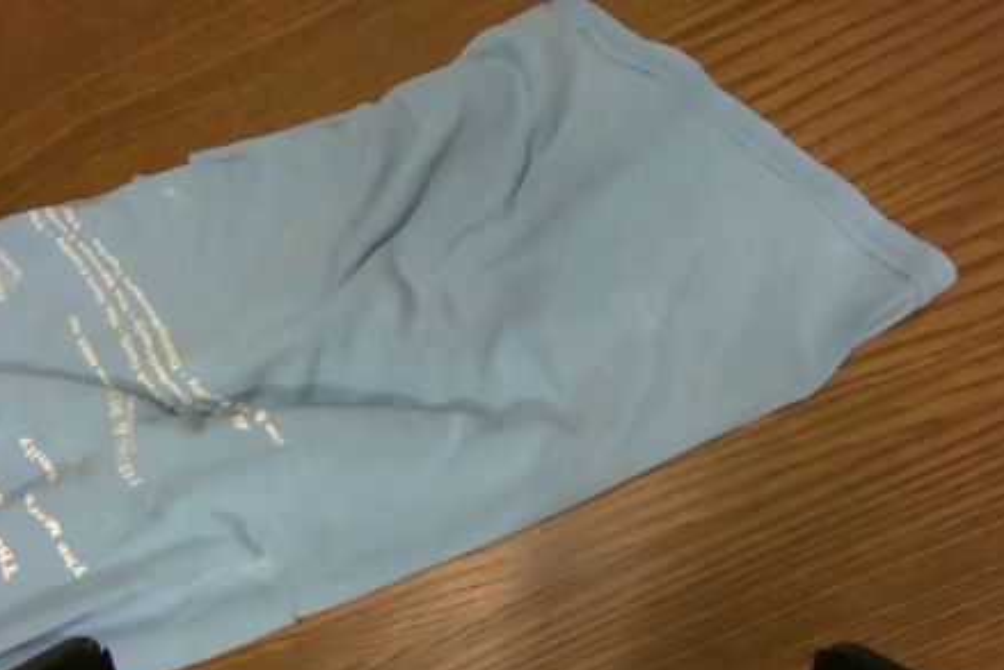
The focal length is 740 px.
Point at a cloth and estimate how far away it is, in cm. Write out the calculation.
Position in the image: (142, 412)
Edges: (218, 149), (368, 591)
Apparent size = sqrt((368 - 218)^2 + (591 - 149)^2) = 467 px
Actual size: about 21.8 cm
Distance = focal length * actual size / apparent size = 740 * 21.8 / 467 = 34.5 cm
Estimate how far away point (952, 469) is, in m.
0.276
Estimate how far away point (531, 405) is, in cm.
30.9
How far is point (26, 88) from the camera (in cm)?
38.0
